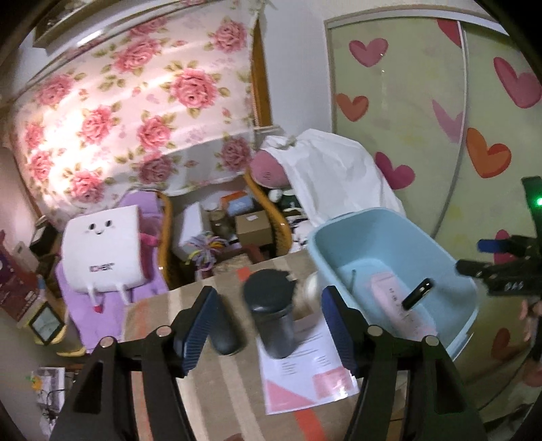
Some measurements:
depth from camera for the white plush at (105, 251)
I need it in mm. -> 563 millimetres
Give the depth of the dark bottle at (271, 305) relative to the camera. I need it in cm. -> 23.3 centimetres
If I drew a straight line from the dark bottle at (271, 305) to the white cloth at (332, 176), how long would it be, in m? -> 0.680 metres
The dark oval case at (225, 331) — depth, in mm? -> 382 millimetres
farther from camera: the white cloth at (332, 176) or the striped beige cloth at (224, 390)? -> The white cloth
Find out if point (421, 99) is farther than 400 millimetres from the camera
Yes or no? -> Yes
